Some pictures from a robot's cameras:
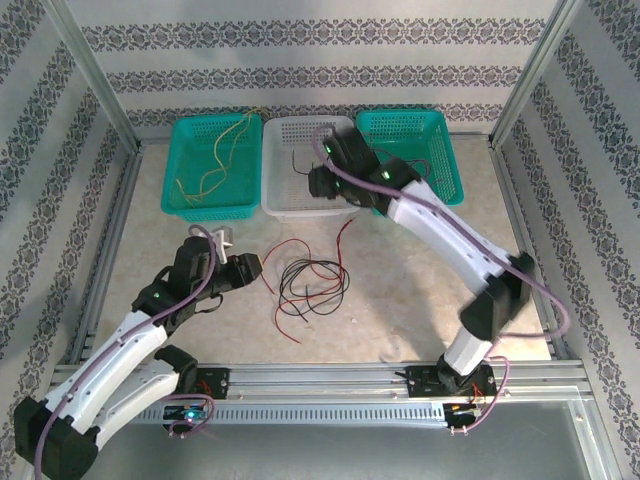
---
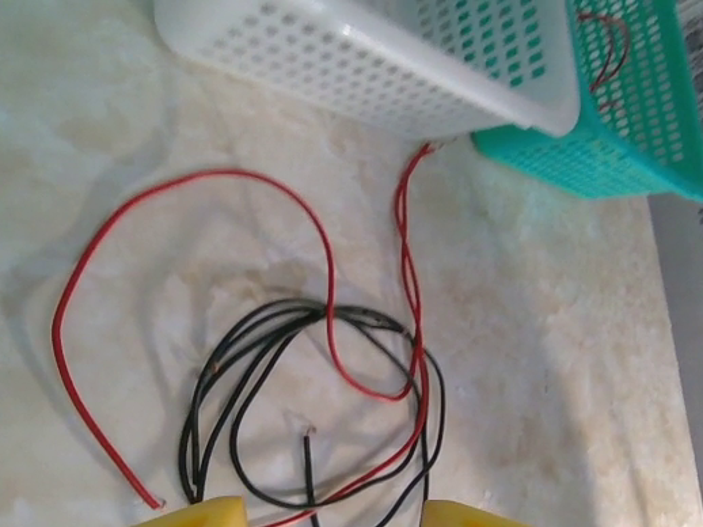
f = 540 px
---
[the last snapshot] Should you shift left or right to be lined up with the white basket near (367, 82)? right
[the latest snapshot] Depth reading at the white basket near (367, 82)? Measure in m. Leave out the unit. 0.275
